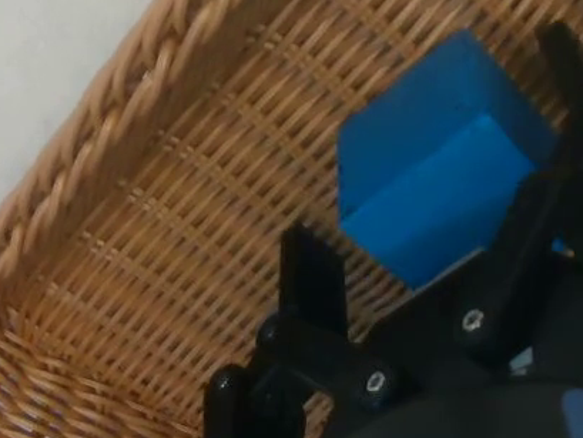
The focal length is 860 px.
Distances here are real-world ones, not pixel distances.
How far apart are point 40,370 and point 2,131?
0.096m

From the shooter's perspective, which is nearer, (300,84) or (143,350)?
(300,84)

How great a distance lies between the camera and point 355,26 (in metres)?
0.259

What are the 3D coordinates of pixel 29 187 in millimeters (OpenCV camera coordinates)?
(-69, -8, 235)

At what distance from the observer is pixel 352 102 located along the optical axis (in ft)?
0.892

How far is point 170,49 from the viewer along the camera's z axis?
20.9cm

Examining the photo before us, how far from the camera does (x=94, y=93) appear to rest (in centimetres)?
21.8

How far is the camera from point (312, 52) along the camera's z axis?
264mm

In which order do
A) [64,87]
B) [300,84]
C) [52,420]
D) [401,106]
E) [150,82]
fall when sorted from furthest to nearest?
[52,420] > [64,87] > [300,84] > [401,106] > [150,82]

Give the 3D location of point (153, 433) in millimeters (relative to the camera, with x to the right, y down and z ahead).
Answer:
(-58, 89, 360)

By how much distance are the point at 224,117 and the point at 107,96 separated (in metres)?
0.067

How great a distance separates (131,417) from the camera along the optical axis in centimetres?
35.5

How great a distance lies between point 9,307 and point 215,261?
0.083 meters

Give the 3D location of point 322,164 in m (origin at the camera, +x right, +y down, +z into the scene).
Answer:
(0.010, -0.018, 0.285)

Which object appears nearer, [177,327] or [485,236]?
[485,236]

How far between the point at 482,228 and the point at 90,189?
114 mm

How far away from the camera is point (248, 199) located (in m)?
0.295

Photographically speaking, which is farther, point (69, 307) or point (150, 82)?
point (69, 307)

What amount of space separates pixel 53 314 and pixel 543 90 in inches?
7.67

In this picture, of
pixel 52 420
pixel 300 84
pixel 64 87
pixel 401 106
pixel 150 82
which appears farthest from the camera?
pixel 52 420

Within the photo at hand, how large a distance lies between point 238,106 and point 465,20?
0.074 meters

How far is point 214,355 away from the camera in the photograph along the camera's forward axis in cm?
34.0

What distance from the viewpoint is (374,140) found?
0.249 metres
